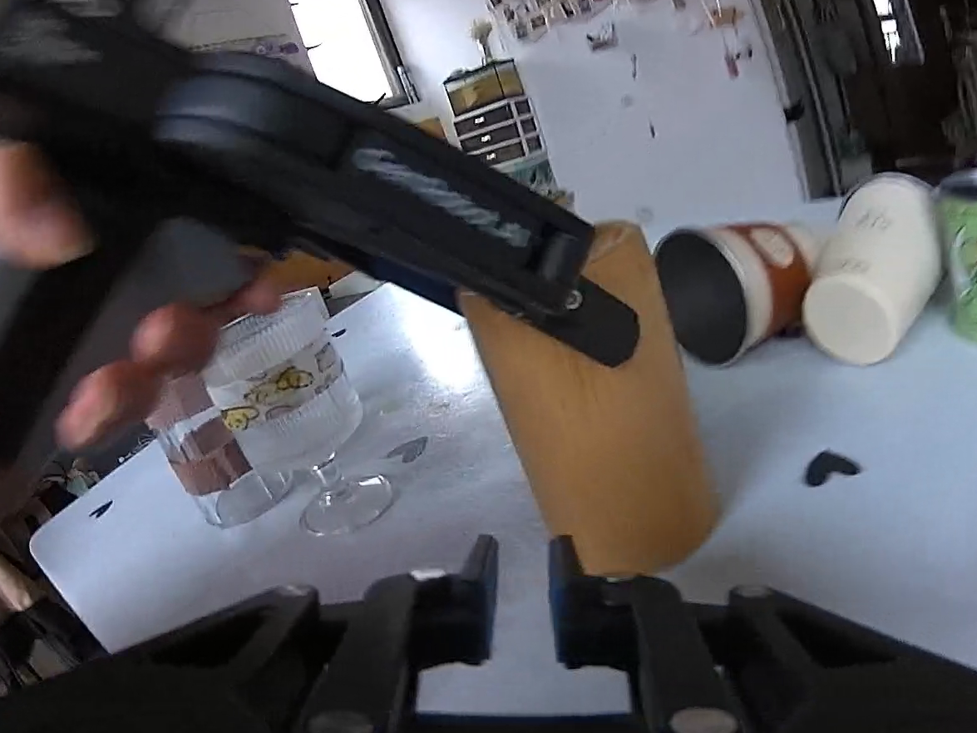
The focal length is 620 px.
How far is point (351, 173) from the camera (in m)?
0.102
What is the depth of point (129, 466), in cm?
56.8
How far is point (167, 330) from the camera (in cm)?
13.2
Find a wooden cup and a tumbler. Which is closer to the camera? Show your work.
Wooden cup: pixel (598, 418), depth ≈ 19.3 cm
Tumbler: pixel (215, 476), depth ≈ 35.3 cm
Depths: 19.3 < 35.3
Closer: wooden cup
